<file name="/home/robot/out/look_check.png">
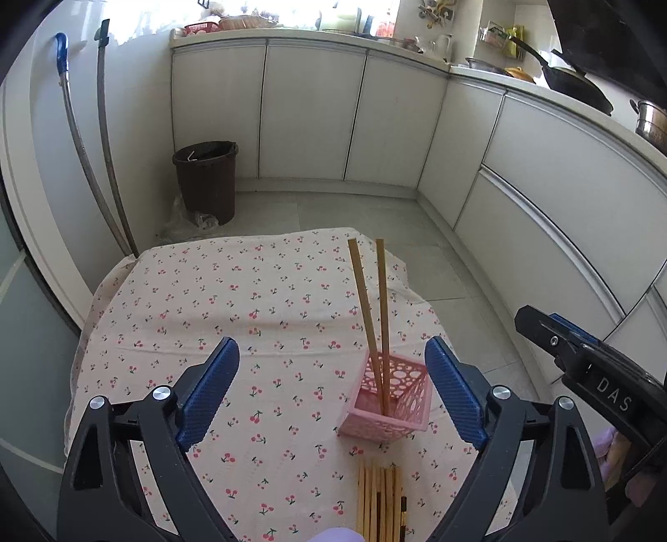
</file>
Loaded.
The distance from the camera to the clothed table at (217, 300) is 37.6cm.
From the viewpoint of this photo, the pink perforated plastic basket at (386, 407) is 24.9cm away.
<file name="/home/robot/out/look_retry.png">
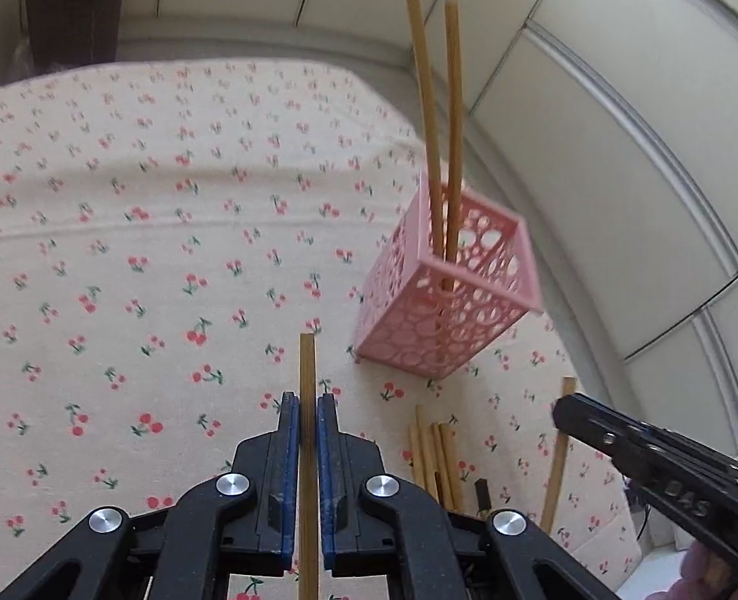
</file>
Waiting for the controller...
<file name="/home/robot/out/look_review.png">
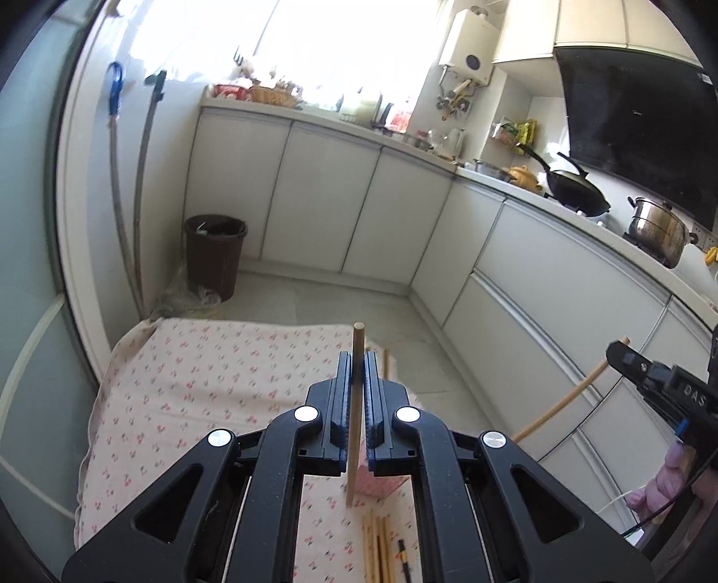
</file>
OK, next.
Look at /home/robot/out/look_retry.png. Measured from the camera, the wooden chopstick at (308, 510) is 11.6cm away.
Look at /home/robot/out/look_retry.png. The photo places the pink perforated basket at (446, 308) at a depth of 21.5cm.
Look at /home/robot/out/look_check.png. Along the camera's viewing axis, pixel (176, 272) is 40.7cm out.
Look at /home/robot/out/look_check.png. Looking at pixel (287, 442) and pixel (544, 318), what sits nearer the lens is pixel (544, 318).
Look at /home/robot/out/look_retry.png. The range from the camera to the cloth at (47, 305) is 19.4cm.
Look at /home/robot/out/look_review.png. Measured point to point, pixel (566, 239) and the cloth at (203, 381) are 99.5cm apart.
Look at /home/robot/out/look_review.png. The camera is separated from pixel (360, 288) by 147.6cm.
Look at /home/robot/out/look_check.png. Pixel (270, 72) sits 76.1cm from the camera.
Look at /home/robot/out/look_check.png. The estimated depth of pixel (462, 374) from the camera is 8.4cm.
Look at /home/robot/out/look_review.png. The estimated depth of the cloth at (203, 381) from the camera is 41.6cm.
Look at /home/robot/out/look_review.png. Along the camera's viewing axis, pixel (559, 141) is 109.3cm out.
